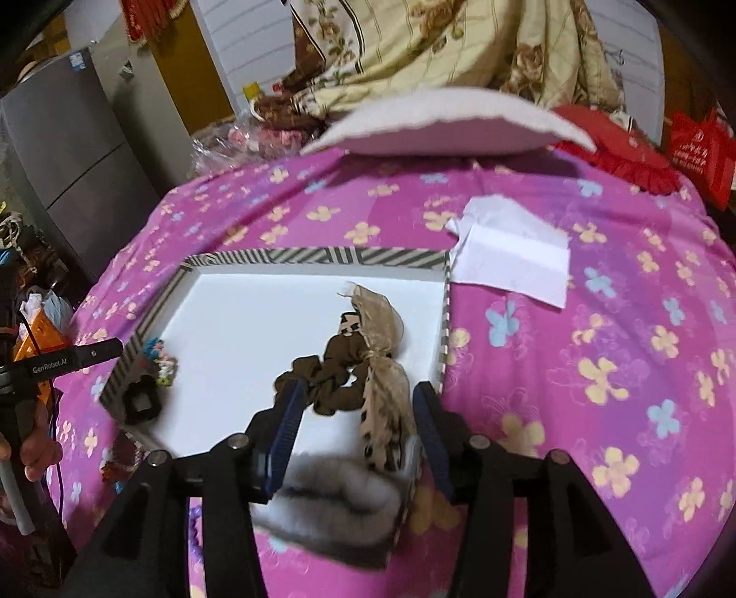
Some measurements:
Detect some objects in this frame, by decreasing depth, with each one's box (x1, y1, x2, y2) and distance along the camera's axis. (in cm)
- white pillow: [302, 87, 596, 156], 29.1 cm
- small colorful figurine: [142, 337, 164, 361], 27.2 cm
- small colorful figurine: [155, 352, 176, 386], 24.7 cm
- black hair clip: [122, 374, 162, 426], 23.9 cm
- white paper: [446, 195, 569, 308], 23.3 cm

